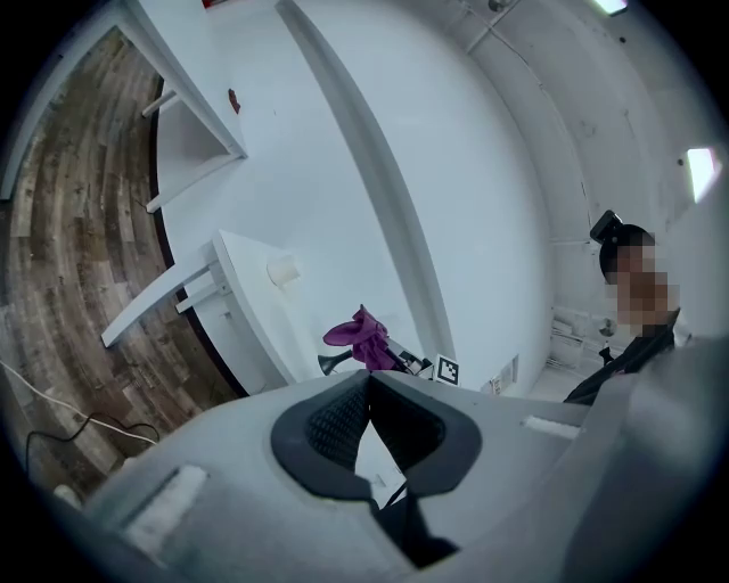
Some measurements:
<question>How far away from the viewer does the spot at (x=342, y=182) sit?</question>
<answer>Close to 34 inches.</answer>
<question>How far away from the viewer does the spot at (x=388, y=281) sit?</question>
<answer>Close to 40 inches.</answer>
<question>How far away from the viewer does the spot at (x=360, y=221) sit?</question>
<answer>Close to 36 inches.</answer>
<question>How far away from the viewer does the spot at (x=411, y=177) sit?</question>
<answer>Close to 32 inches.</answer>
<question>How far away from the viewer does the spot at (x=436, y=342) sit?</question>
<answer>Close to 45 inches.</answer>
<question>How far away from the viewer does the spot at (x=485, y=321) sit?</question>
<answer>Close to 42 inches.</answer>
